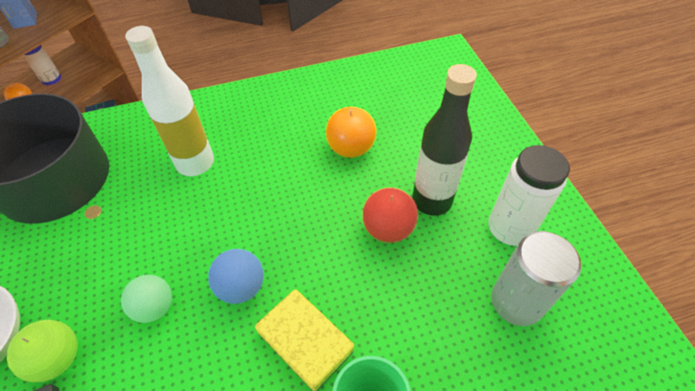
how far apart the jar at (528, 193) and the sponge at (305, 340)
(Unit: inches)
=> roughly 12.2 inches
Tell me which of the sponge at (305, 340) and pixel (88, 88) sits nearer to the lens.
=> the sponge at (305, 340)
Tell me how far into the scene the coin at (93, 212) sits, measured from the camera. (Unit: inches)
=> roughly 26.5 inches
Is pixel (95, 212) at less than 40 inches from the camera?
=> yep
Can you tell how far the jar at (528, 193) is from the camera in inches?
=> roughly 21.2 inches
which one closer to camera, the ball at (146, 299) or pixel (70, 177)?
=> the ball at (146, 299)
